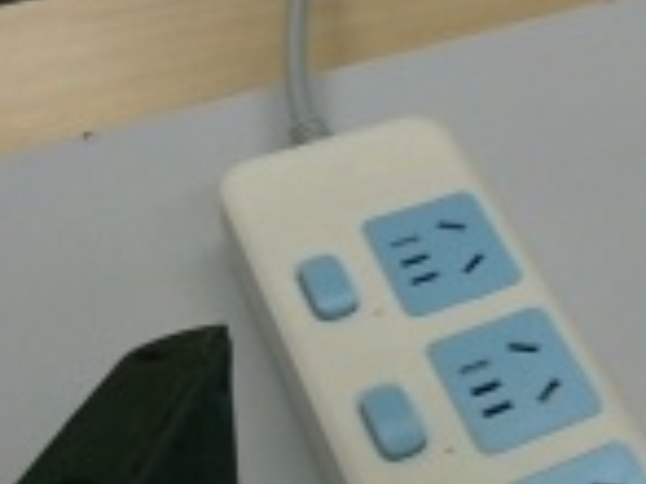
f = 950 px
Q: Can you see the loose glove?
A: no
Q: Can you see a power strip?
A: yes
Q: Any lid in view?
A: no
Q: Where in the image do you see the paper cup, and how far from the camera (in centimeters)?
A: I can't spot any paper cup.
